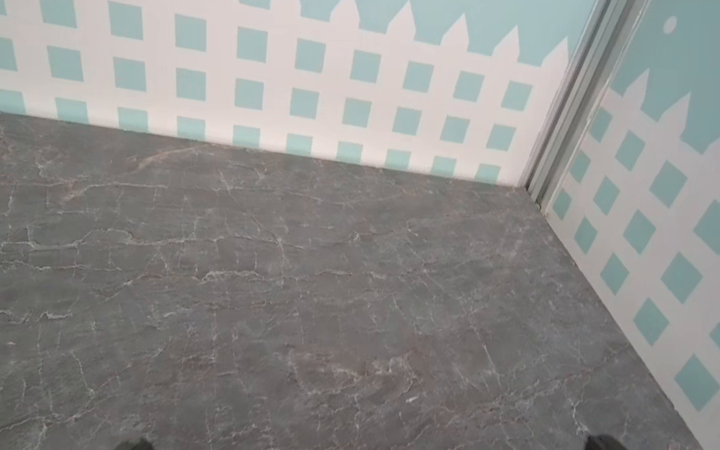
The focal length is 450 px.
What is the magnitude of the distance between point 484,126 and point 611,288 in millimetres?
226

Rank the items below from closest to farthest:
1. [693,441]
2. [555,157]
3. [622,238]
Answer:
1. [693,441]
2. [622,238]
3. [555,157]

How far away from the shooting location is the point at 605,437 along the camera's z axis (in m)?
0.09

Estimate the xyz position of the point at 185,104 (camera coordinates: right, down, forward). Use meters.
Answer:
(-0.195, -0.127, 0.502)

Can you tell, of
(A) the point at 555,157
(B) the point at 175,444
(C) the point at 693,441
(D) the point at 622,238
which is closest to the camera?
(B) the point at 175,444

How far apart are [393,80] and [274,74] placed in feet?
0.44

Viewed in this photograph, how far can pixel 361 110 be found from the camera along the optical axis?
1.727 feet

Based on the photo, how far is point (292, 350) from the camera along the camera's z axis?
288 mm

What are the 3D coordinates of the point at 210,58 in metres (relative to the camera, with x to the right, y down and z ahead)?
(-0.160, -0.168, 0.479)

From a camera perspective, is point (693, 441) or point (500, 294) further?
point (500, 294)

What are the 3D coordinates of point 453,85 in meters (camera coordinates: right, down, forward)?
(0.110, -0.155, 0.521)

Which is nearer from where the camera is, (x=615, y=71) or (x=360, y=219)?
(x=360, y=219)

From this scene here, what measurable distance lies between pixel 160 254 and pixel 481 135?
396mm

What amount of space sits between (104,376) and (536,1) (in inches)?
19.98

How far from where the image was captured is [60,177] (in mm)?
378

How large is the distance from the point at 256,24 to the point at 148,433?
0.38 meters

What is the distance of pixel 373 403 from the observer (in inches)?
10.63

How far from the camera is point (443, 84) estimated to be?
0.52 metres

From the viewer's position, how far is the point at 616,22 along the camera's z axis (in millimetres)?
474

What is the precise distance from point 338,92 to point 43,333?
357 millimetres

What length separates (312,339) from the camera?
0.980 ft

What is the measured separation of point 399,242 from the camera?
0.40 metres

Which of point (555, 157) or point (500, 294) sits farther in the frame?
point (555, 157)
